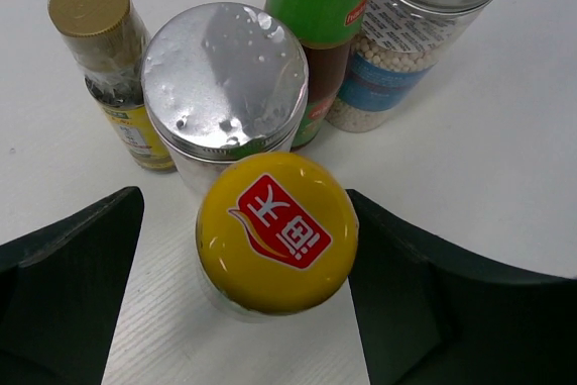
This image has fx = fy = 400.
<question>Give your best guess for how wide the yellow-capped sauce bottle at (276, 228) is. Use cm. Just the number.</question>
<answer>3.2</answer>
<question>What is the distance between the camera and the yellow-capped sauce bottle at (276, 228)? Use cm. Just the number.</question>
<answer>7.6</answer>
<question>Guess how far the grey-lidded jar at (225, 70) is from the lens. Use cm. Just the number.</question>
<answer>13.2</answer>
